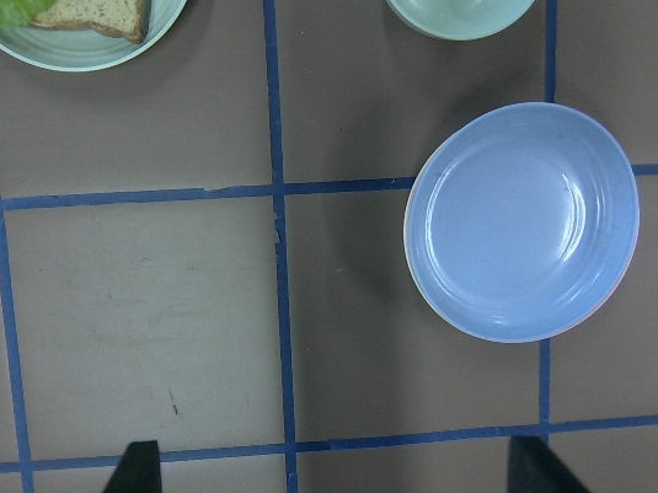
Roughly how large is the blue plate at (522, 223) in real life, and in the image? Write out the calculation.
True size ≈ 20.3 cm
Edges: (413, 278), (631, 169)
Apparent size = √((631 − 413)² + (278 − 169)²) = 244 px
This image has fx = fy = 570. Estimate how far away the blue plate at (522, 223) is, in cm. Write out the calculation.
Depth = focal length × true size / apparent size = 570 × 20.3 / 244 = 47.4 cm
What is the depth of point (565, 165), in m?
0.501
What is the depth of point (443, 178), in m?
0.495
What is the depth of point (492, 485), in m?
0.550
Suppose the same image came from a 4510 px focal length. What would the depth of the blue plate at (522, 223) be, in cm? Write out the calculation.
Depth = focal length × true size / apparent size = 4510 × 20.3 / 244 = 375.2 cm
